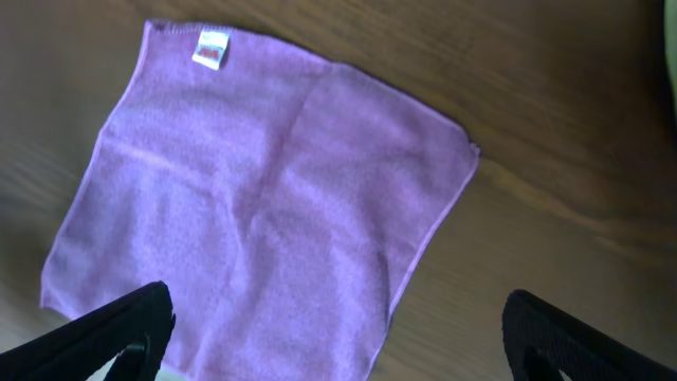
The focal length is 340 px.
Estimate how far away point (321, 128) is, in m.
0.281
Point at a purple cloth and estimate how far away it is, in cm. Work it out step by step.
Location: (278, 175)
Opposite edges: (96, 148), (407, 281)
Size in pixels = √((407 - 96)² + (281 - 148)²) = 338 px
Real size ≈ 28.3 cm
Depth = focal length × real size / size in pixels = 340 × 28.3 / 338 = 28.5 cm
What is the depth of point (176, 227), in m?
0.285
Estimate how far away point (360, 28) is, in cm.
28.0
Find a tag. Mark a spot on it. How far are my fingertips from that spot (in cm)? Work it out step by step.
Where the fingertips would meet: pixel (334, 315), depth ≈ 9.5 cm
Tag: pixel (213, 42), depth ≈ 27.2 cm
Forward = object depth - fingertip depth = 27.2 - 9.5 = 17.7 cm
Right of the fingertips ≈ -9.7 cm
Down from the fingertips ≈ -15.1 cm
Straight-line distance = √(forward² + right² + down²) = √(17.7² + (-9.7)² + (-15.1)²) = 25.2 cm
